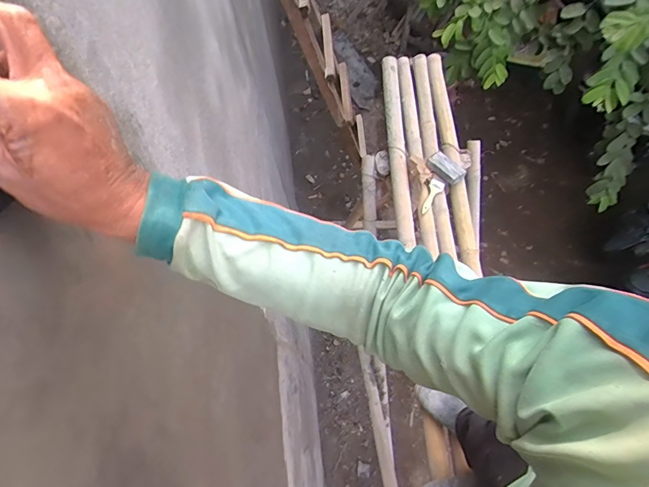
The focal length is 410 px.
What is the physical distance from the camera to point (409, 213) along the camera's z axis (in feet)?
5.314

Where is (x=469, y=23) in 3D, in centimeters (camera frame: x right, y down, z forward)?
(77.3, -116.6, 218.7)

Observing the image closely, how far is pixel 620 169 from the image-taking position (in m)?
2.056

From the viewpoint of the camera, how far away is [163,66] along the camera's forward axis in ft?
2.382

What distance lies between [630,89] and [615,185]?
58.9 cm

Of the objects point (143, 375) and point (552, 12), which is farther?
point (552, 12)

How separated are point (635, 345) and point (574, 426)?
5.1cm

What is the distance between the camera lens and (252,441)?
1.081 m

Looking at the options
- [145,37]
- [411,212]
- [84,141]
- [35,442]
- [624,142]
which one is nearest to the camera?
[84,141]

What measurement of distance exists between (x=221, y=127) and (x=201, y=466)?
80.8 cm

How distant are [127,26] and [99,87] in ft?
0.494

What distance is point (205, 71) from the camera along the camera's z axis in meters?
1.028

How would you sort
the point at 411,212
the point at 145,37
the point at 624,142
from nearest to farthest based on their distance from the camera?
the point at 145,37 < the point at 411,212 < the point at 624,142

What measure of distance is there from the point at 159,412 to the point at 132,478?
0.098m

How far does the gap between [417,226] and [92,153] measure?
1.417 m

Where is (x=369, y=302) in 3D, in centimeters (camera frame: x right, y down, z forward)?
(3.7, 4.8, 33.5)

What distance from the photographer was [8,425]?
303 millimetres

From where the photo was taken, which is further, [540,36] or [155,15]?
[540,36]

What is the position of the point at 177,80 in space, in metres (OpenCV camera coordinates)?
(-0.287, -0.318, 0.803)

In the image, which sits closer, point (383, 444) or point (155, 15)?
point (155, 15)

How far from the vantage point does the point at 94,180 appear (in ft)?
0.890

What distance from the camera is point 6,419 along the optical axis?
301mm

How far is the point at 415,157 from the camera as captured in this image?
167.6 centimetres
